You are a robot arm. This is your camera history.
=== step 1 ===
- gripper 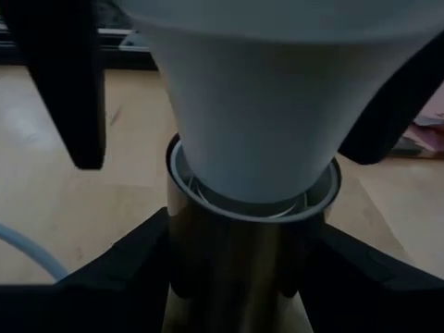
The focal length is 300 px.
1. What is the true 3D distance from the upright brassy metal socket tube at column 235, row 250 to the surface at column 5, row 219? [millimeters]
133 mm
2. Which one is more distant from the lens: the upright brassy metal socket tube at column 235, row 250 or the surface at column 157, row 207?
The surface at column 157, row 207
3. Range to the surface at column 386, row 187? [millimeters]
180 mm
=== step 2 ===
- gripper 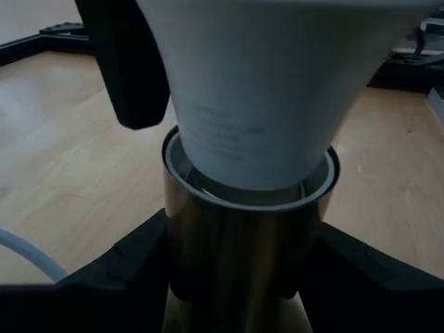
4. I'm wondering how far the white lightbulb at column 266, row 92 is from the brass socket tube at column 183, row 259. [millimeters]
49 mm
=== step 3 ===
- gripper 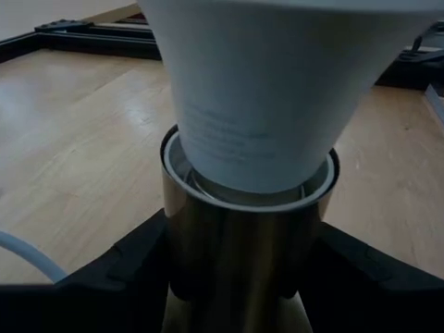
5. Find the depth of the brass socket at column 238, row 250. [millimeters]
69 mm
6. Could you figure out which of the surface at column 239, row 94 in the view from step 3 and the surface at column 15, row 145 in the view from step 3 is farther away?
The surface at column 15, row 145 in the view from step 3
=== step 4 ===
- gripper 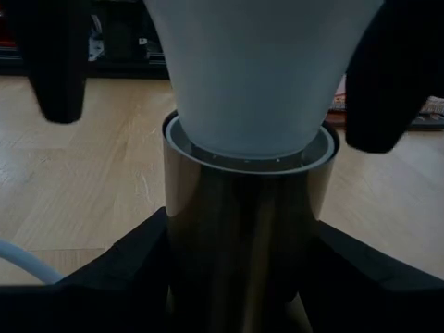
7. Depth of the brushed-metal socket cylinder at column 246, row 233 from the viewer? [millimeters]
67 mm
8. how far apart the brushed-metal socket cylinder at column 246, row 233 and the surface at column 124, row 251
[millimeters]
29 mm
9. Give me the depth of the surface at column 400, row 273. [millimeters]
64 mm
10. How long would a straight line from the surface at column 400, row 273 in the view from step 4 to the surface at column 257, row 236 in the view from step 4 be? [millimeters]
30 mm
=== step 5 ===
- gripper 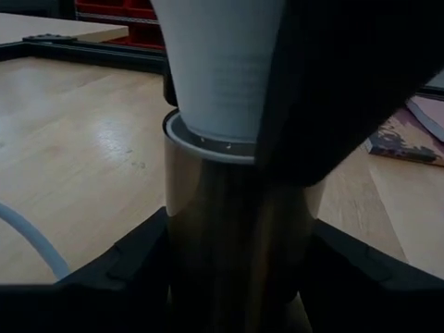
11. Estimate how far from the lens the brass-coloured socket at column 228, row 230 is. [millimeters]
68 mm
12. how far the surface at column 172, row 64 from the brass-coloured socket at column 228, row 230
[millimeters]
38 mm
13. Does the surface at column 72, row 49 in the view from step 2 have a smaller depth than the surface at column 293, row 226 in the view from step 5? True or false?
False
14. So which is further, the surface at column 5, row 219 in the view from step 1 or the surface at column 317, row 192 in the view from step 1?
The surface at column 5, row 219 in the view from step 1
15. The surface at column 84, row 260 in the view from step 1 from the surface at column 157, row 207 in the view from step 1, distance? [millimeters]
43 mm
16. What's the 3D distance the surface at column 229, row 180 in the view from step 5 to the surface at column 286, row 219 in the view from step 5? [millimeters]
17 mm
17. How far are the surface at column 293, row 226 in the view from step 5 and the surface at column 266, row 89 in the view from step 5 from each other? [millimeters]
33 mm
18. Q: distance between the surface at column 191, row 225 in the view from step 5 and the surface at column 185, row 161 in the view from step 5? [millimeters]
16 mm
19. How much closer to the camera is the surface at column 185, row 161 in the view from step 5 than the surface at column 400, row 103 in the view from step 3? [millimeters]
210 mm
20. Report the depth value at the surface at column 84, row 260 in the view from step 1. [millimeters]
126 mm
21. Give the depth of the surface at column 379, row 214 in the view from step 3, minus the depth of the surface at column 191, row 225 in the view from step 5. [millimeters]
92 mm
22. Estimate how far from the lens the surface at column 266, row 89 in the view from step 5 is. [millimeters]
55 mm
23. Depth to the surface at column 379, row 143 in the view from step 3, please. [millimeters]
220 mm
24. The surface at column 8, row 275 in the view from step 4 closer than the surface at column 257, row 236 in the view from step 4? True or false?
False
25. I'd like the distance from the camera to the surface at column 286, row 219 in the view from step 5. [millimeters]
69 mm
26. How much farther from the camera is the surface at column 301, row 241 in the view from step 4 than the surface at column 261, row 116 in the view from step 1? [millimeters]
25 mm
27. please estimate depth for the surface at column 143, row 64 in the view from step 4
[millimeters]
371 mm
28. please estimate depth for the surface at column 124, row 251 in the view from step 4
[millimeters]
69 mm
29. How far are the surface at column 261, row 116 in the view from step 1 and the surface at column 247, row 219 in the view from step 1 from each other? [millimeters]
23 mm
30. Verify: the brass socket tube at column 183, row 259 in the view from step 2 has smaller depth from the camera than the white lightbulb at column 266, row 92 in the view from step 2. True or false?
False
